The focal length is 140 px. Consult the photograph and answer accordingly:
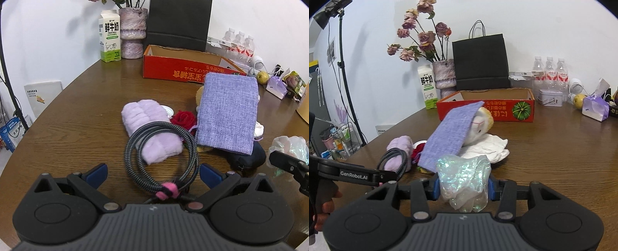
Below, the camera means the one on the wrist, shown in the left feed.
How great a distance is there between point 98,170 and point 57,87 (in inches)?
37.19

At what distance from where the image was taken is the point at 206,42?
50.3 centimetres

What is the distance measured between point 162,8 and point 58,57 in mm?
654

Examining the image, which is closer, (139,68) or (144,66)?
(144,66)

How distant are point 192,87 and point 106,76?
26.0 centimetres

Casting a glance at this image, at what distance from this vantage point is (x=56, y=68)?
27.36 inches

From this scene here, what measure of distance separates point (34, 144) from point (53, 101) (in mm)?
151

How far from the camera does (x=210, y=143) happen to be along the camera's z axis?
18.2 cm

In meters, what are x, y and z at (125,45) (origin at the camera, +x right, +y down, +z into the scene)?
(-0.122, -0.357, 0.538)

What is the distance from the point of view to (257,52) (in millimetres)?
567

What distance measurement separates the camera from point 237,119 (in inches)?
7.15

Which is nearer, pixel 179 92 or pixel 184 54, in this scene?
pixel 179 92

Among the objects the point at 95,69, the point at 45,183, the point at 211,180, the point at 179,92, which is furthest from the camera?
the point at 95,69

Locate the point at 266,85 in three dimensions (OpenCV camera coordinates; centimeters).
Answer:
(53.8, -20.8, 51.2)

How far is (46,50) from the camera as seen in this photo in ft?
1.976

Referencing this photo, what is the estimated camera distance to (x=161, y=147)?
175mm

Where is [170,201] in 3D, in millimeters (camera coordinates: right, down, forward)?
(18, 81, 145)

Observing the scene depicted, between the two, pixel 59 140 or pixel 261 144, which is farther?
pixel 261 144

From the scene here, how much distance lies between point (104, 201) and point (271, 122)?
0.420 m

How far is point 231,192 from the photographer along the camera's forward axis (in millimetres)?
76

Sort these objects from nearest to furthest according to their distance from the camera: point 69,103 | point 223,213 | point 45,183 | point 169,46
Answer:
1. point 223,213
2. point 45,183
3. point 69,103
4. point 169,46

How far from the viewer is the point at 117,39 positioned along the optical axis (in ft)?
1.610

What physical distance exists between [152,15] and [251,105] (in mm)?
520
